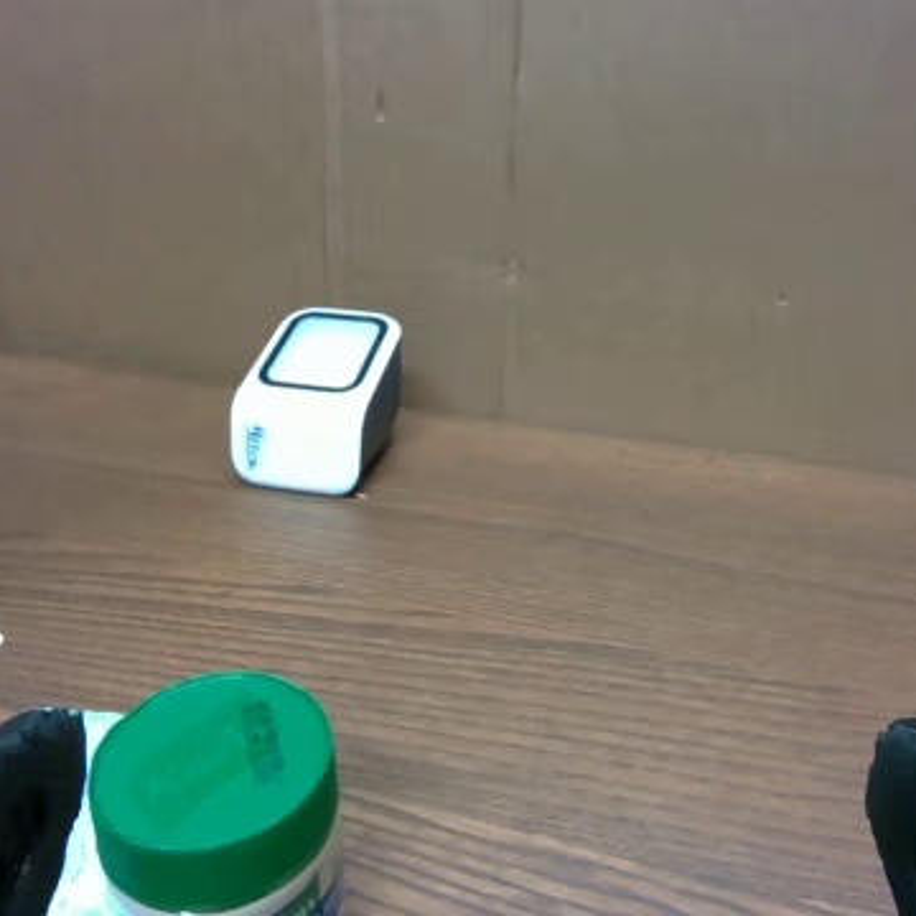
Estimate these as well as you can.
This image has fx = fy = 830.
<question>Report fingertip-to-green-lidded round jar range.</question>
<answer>15.6 cm in a straight line.</answer>
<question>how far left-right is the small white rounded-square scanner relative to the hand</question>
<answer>Approximately 10.4 cm to the left.</answer>
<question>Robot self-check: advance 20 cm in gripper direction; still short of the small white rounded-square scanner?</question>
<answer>Yes.</answer>
